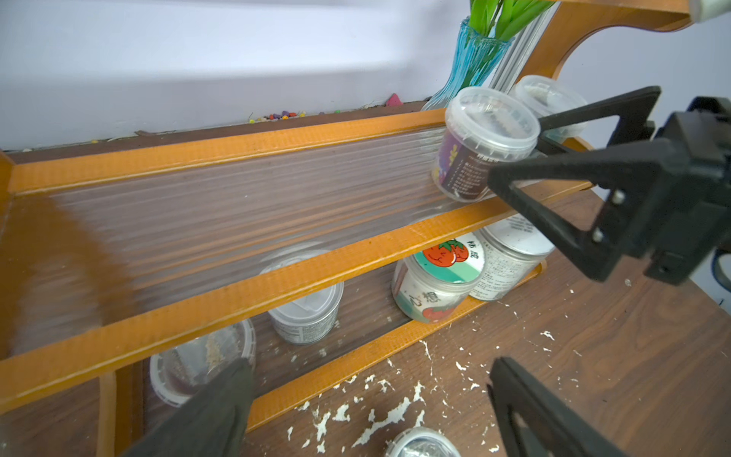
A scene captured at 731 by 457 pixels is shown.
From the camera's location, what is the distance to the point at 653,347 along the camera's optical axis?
0.358 meters

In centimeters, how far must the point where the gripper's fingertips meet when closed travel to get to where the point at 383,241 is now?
9.9

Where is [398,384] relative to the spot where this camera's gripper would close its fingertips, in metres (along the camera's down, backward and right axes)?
(0.111, -0.183, 0.033)

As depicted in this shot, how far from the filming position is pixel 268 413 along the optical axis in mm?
226

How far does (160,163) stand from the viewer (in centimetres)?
19.0

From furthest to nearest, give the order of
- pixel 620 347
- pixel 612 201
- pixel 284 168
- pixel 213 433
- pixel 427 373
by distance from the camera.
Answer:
pixel 620 347 → pixel 427 373 → pixel 284 168 → pixel 612 201 → pixel 213 433

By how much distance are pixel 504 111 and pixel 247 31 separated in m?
0.412

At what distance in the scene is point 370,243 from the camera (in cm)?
18.3

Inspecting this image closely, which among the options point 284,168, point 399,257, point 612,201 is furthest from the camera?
point 284,168

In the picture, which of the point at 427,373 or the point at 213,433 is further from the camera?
the point at 427,373

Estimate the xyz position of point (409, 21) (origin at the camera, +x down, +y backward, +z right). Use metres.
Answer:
(-0.378, -0.507, 0.081)

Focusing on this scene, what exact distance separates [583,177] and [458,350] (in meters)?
0.249

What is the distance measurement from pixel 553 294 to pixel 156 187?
48.1 centimetres

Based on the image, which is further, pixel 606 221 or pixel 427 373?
pixel 427 373

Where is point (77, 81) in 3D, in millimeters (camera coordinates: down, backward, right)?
(-186, -353, -401)

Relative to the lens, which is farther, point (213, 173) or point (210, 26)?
point (210, 26)

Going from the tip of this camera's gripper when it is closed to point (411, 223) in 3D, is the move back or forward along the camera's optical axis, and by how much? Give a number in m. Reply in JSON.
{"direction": "forward", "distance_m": 0.107}

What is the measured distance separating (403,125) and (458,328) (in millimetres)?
240

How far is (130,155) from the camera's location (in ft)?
0.616

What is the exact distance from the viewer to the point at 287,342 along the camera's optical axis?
0.923 ft

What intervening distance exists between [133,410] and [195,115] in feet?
1.350

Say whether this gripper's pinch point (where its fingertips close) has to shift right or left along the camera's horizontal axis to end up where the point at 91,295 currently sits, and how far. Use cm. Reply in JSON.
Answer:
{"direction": "left", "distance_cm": 15.0}

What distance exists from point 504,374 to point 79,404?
347mm

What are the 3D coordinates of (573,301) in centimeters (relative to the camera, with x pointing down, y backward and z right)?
(10.5, -37.6, 30.1)

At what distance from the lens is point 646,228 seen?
11.8cm

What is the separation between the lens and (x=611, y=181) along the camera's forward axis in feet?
0.374

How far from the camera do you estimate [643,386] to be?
323mm
